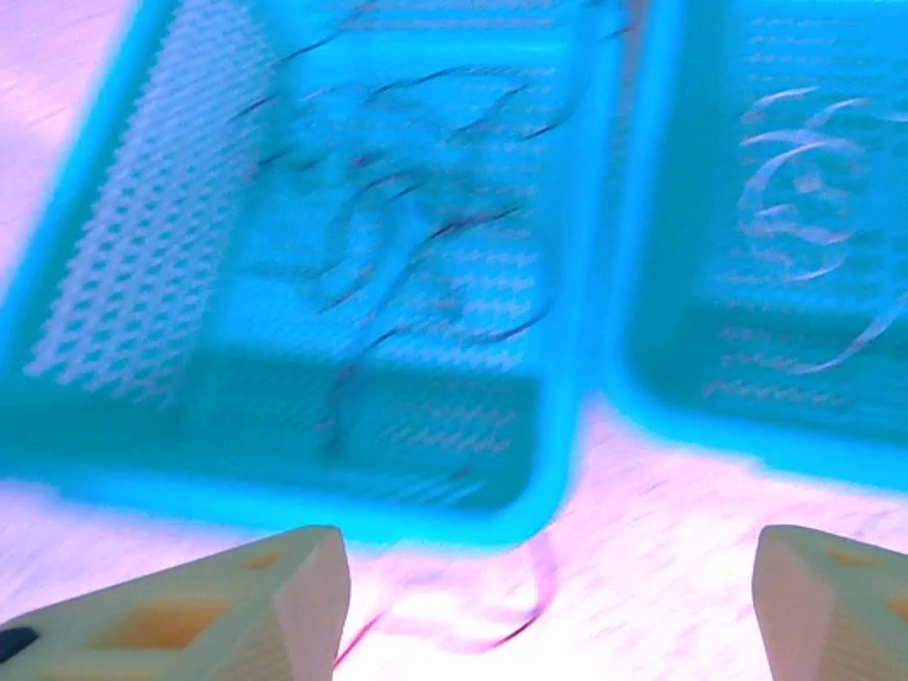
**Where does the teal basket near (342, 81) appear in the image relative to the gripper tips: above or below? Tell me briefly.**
The teal basket near (342, 81) appears above the gripper tips in the image.

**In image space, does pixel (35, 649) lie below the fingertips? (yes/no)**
Yes.

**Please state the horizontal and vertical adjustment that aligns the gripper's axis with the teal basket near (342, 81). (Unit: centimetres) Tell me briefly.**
That's 13.7 cm to the left and 1.8 cm up.

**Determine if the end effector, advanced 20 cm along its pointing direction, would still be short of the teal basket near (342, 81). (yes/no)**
Yes

